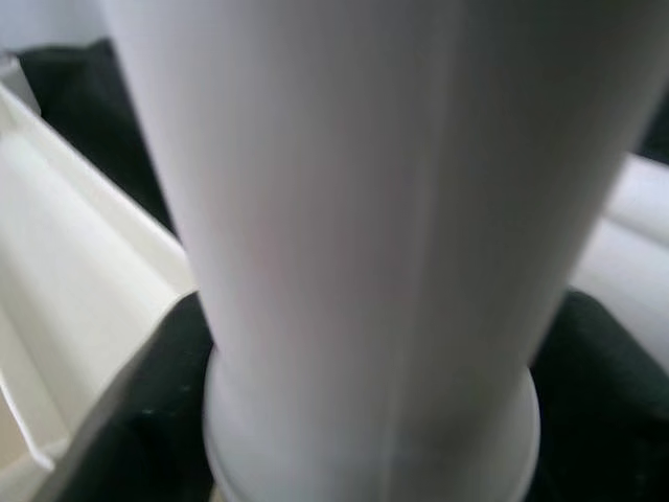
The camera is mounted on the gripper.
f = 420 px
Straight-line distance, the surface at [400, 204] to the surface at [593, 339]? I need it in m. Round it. As the crow flies, the surface at [400, 204] to the surface at [593, 339] is 0.04 m.
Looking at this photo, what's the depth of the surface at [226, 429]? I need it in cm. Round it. From the lens, the surface at [226, 429] is about 6 cm away.
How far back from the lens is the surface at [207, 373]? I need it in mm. Relative to the camera, the surface at [207, 373] sits at a depth of 62 mm.
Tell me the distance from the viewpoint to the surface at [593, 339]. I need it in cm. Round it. The z-distance from the camera to the surface at [593, 339] is 6 cm.
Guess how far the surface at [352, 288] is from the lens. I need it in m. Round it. Along the camera's viewing axis, the surface at [352, 288] is 0.05 m out.
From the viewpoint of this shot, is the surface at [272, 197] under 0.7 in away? no
